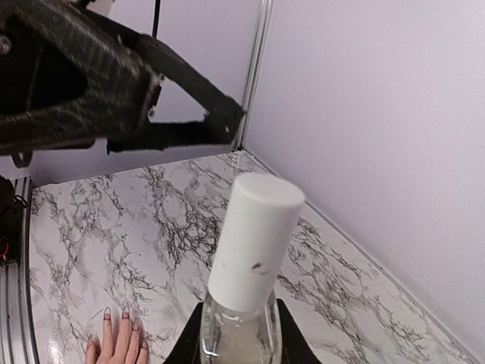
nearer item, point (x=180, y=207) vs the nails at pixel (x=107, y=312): the nails at pixel (x=107, y=312)
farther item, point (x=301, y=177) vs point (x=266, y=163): point (x=266, y=163)
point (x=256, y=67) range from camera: 82.8 cm
